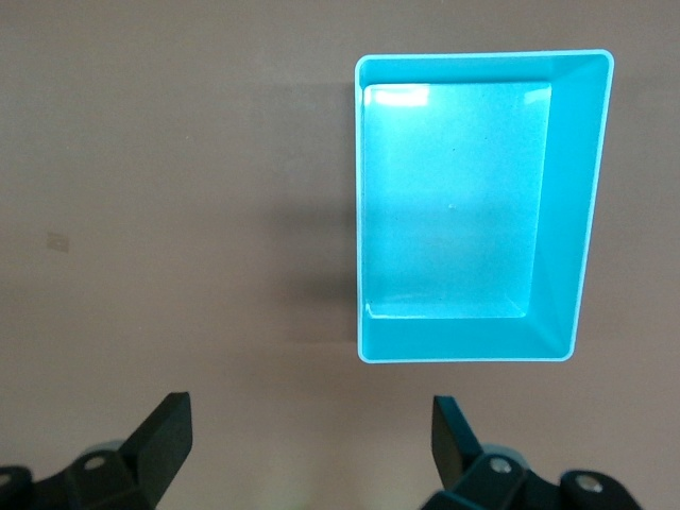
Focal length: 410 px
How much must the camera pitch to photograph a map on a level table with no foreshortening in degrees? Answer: 15
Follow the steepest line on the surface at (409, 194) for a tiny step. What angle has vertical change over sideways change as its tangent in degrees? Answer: 0
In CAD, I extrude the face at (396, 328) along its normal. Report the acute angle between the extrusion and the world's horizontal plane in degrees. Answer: 4
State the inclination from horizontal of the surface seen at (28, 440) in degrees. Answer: 0
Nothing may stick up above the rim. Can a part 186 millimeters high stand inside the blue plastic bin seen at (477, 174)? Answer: no
